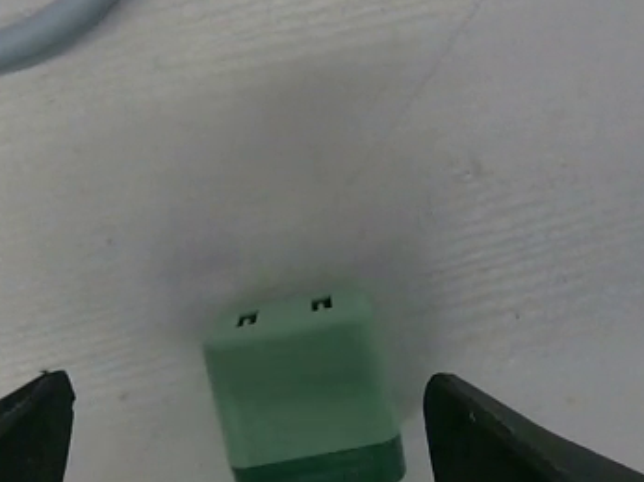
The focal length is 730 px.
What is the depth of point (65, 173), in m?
0.179
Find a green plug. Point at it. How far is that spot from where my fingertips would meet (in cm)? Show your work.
Where the fingertips would meet: pixel (247, 392), depth ≈ 14.9 cm
Green plug: pixel (296, 367), depth ≈ 16.4 cm
Forward = object depth - fingertip depth = 16.4 - 14.9 = 1.5 cm
Right of the fingertips ≈ 1.1 cm
Down from the fingertips ≈ -0.4 cm
Total distance = sqrt(forward^2 + right^2 + down^2) = sqrt(1.5^2 + 1.1^2 + (-0.4)^2) = 1.9 cm
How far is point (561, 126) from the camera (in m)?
0.168
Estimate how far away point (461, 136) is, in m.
0.170
